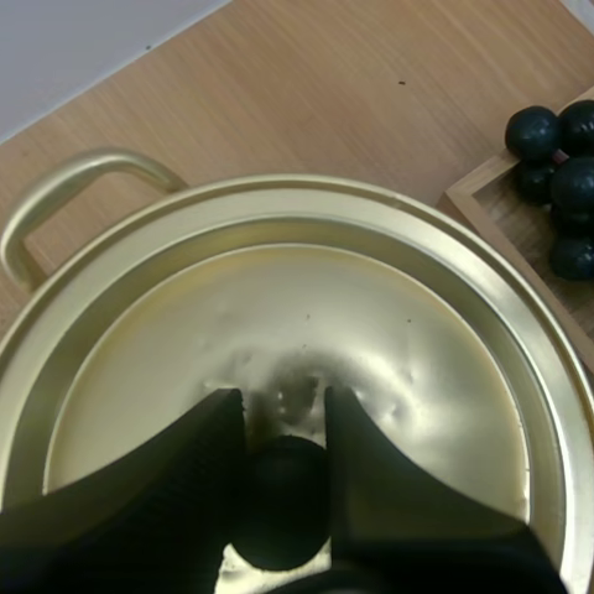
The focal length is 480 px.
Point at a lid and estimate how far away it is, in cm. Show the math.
Position in the image: (275, 287)
Edge pixels: (7, 336), (591, 400)
Size in pixels = √((591 - 7)² + (400 - 336)²) = 587 px
Physical size ≈ 16.2 cm
Distance from the camera = focal length · physical size / size in pixels = 480 · 16.2 / 587 = 13.2 cm
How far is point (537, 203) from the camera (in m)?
0.20
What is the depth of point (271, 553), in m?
0.11
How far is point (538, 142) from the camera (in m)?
0.18
